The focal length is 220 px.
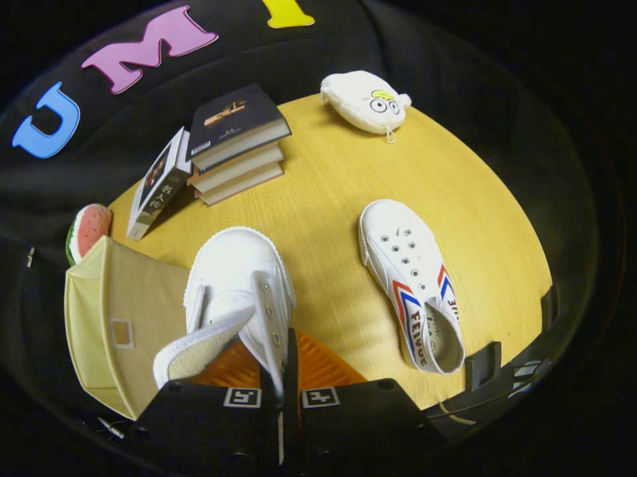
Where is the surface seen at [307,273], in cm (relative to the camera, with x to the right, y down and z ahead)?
(-1.4, 5.4, 29.4)

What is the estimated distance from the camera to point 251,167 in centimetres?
33.9

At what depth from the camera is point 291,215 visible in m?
0.339

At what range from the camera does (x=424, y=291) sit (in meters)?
0.193

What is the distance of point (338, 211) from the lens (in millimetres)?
323

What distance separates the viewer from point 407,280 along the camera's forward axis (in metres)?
0.203

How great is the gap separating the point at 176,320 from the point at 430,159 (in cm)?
50.7

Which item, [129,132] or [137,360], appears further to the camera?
[129,132]

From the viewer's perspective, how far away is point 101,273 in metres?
0.147

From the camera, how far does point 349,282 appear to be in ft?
0.904

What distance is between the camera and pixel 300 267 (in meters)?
0.299

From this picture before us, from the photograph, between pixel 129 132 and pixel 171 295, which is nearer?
pixel 171 295

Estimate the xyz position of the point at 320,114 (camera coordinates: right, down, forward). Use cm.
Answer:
(2.0, -34.2, 44.5)

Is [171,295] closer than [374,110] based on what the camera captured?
Yes

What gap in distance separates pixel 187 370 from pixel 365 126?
0.443 m

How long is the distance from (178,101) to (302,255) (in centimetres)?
64.0

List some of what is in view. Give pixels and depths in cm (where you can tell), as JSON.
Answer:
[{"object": "pale yellow fabric storage box", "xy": [117, 318], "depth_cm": 14.2}, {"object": "yellow bench", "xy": [328, 198], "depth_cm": 33.7}, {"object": "white pouch", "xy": [363, 101], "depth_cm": 31.1}, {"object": "white canvas shoe", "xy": [239, 291]}, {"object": "watermelon-slice toy", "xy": [87, 228]}]

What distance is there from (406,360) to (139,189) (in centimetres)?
68.4
